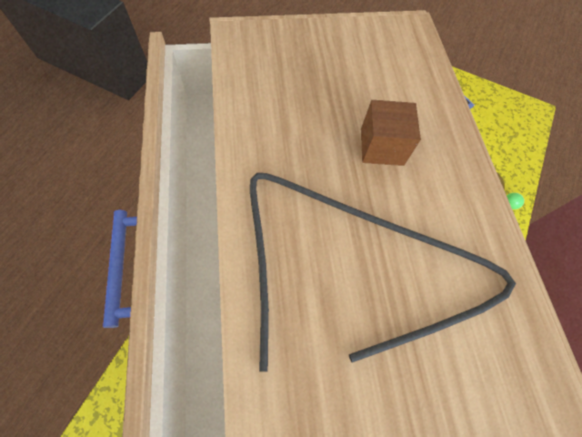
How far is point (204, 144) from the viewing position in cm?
39.8

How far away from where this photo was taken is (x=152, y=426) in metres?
0.226

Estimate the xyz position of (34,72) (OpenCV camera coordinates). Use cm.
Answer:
(-134.7, -76.5, 178.8)

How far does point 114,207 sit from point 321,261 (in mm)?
1481

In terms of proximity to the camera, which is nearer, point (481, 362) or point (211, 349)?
point (481, 362)

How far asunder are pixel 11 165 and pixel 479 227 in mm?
1937

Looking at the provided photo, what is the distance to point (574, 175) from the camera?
1.687 m

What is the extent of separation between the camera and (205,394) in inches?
11.54

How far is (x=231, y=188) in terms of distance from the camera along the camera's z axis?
0.277 meters

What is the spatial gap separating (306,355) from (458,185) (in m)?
0.188

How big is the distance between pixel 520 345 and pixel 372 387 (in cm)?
11.0

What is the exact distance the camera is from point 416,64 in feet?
1.131

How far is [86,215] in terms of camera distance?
4.844 ft

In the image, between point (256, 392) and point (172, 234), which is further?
point (172, 234)

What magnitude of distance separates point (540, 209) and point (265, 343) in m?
1.818

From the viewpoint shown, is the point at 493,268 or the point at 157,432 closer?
the point at 157,432

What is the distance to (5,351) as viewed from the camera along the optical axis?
1244 millimetres

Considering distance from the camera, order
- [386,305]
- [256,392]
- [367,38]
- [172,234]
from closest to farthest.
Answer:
1. [256,392]
2. [386,305]
3. [172,234]
4. [367,38]

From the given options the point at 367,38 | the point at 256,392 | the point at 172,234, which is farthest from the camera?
the point at 367,38

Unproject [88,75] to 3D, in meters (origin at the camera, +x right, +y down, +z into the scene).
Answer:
(-1.014, -0.718, 1.710)

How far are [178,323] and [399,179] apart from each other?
224 mm

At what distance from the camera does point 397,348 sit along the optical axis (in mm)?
233

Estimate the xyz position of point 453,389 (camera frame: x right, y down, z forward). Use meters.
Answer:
(0.106, 0.112, 0.224)
